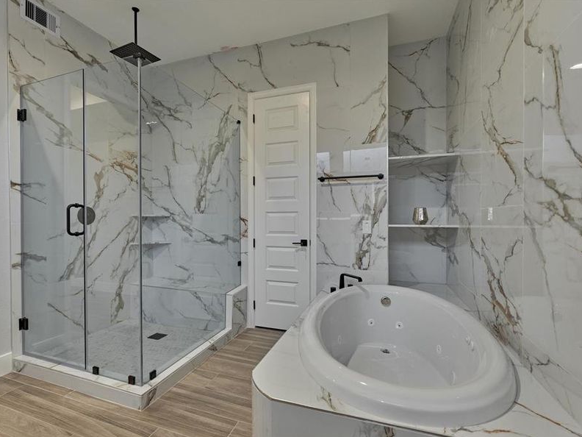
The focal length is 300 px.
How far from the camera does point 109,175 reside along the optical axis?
2395mm

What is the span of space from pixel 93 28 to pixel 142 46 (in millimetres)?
428

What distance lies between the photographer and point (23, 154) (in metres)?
2.13

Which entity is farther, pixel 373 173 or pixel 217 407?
pixel 373 173

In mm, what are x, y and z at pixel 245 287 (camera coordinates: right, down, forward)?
(-471, 695, 3021)

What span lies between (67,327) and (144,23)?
2.63 m

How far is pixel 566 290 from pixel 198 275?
264 cm

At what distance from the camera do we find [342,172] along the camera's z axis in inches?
108

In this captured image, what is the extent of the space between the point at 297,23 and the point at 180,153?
159cm

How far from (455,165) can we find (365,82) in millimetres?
1045

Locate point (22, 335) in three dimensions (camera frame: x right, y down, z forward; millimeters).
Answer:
(-1956, 846, 2111)

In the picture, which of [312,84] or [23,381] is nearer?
[23,381]

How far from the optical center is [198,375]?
6.81ft

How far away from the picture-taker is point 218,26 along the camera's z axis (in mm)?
2687

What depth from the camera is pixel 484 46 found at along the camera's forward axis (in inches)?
70.5

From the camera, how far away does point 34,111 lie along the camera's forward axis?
216 centimetres

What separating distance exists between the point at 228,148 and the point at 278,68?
0.93 meters

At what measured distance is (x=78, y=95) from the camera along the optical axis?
7.37 ft

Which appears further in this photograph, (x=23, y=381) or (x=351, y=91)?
(x=351, y=91)

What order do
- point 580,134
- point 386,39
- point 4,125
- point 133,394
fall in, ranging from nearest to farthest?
point 580,134, point 133,394, point 4,125, point 386,39

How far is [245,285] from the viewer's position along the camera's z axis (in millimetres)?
3036

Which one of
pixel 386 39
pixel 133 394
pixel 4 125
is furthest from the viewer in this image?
pixel 386 39

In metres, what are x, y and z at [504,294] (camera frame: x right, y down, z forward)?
(1.02, 0.37, 1.48)
